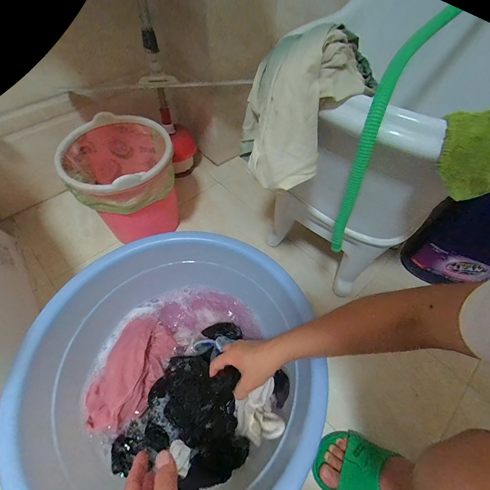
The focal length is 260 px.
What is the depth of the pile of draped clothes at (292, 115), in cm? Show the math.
Edge pixels: (355, 34), (253, 176)
Actual size ≈ 25.4 cm
Size in pixels = √((355 - 253)² + (176 - 34)²) = 175 px
Distance from the camera = focal length × actual size / size in pixels = 260 × 25.4 / 175 = 37.7 cm
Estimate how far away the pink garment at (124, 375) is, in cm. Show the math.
Edge pixels: (157, 319), (92, 431)
Actual size ≈ 27.1 cm
Size in pixels = √((157 - 92)² + (431 - 319)²) = 129 px
Distance from the camera = focal length × actual size / size in pixels = 260 × 27.1 / 129 = 54.6 cm
